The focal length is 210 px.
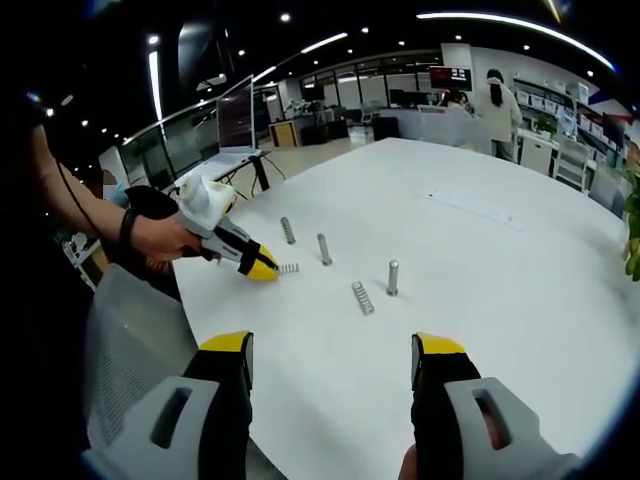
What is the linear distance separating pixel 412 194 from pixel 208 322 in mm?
531

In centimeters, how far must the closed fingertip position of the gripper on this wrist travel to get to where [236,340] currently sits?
6.2

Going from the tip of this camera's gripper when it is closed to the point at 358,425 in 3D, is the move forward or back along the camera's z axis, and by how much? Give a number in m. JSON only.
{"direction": "forward", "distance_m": 0.032}

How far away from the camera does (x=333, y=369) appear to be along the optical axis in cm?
21.6

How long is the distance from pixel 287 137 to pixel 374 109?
2.313m

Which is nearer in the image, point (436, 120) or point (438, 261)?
point (438, 261)

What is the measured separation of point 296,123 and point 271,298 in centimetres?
504.1

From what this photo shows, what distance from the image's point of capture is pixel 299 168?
338.4cm

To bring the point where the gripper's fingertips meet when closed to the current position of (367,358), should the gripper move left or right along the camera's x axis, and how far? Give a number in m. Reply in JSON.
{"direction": "right", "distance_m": 0.042}

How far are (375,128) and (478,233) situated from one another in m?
4.688

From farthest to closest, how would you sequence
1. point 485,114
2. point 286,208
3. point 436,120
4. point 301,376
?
point 485,114 > point 436,120 > point 286,208 > point 301,376

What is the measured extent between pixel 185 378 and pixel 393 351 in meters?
0.224

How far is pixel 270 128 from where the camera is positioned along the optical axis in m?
4.752

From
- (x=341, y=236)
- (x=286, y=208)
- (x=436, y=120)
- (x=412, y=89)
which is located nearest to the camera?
(x=341, y=236)

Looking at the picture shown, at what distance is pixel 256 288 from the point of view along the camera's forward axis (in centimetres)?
34.2

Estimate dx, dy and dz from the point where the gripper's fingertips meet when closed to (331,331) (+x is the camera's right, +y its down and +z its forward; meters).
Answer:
(0.000, 0.051, 0.133)

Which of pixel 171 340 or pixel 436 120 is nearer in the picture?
pixel 171 340

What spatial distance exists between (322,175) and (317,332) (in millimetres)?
577

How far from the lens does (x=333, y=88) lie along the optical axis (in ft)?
16.376

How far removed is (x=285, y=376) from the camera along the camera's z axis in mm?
216

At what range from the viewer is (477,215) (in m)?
0.390

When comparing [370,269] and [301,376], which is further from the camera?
[370,269]

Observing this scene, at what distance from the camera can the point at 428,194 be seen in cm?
49.3

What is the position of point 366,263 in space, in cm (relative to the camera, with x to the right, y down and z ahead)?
(6.3, 3.1, 34.5)

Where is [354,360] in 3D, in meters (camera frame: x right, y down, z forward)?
(0.031, 0.136, 0.221)

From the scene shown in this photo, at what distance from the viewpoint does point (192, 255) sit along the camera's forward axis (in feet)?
0.932

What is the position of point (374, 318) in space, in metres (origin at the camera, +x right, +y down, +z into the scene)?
(0.060, 0.097, 0.262)
